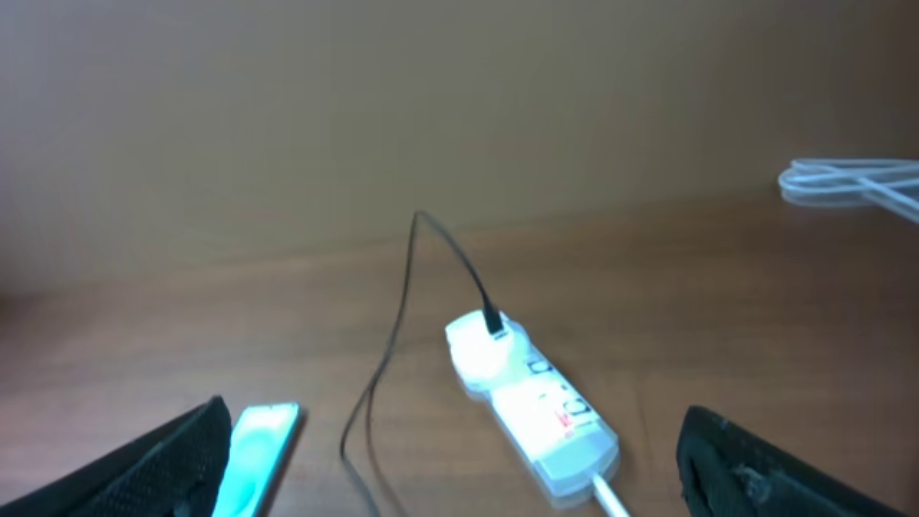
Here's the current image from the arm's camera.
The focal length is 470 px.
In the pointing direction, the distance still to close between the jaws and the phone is 10.8 in.
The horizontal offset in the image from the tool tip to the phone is 7.5 in left.
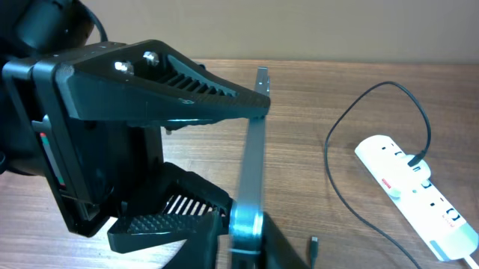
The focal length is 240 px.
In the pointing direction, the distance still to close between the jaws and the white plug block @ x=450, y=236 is 7.2 in.
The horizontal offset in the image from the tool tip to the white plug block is 11.9 in right.
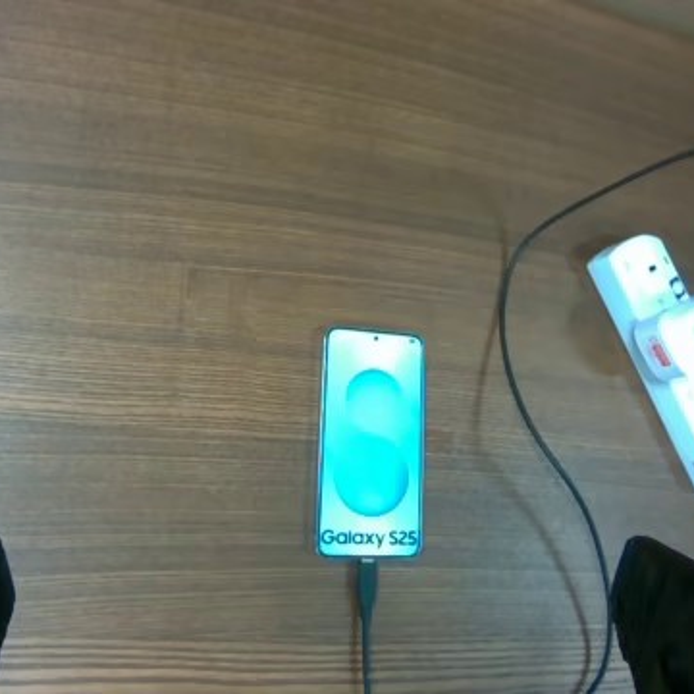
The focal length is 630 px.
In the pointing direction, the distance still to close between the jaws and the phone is 10.7 in.
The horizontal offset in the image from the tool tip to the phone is 1.3 in right.
